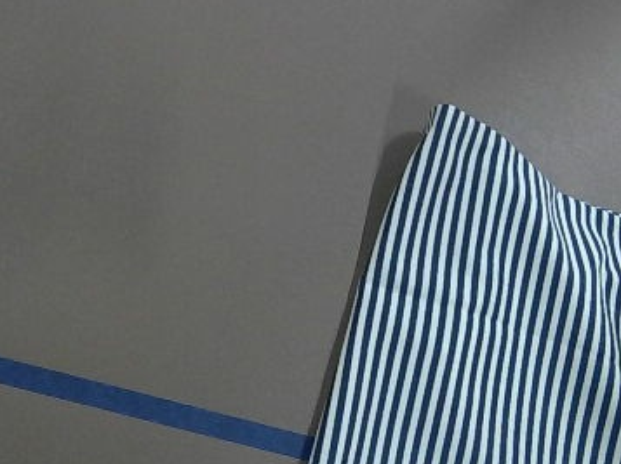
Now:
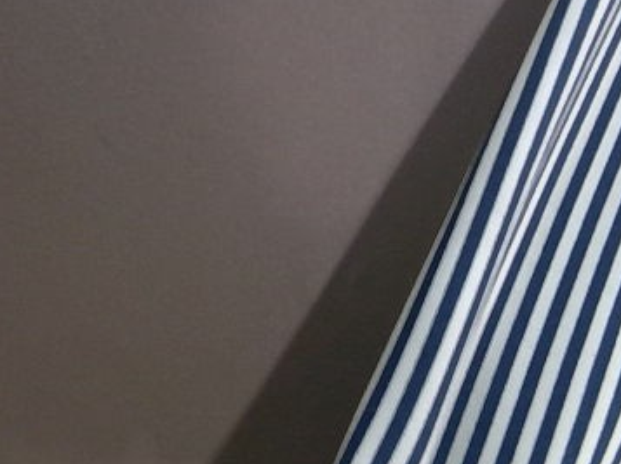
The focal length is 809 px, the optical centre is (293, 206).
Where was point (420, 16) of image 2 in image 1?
out of view
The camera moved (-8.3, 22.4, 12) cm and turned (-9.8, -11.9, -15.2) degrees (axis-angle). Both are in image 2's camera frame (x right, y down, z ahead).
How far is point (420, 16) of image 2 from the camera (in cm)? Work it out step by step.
Match in image 1: out of view, so can't triangulate
Estimated depth ≈ 20.5 cm
